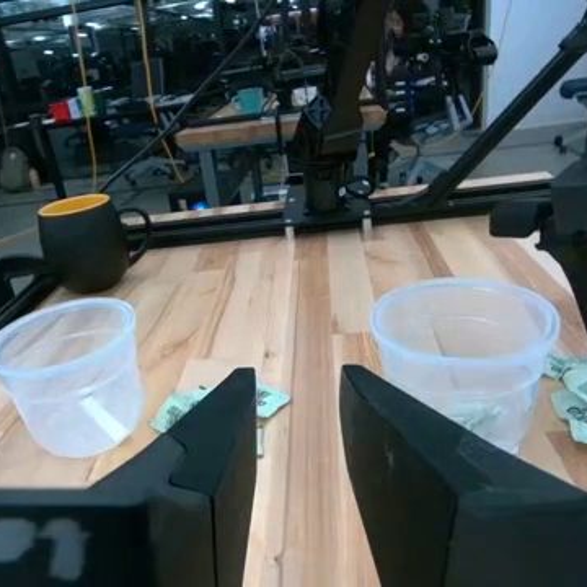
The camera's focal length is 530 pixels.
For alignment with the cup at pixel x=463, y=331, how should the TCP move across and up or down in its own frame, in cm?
11.9 to the right / 7.5 down
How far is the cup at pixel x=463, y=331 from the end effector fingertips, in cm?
24.9
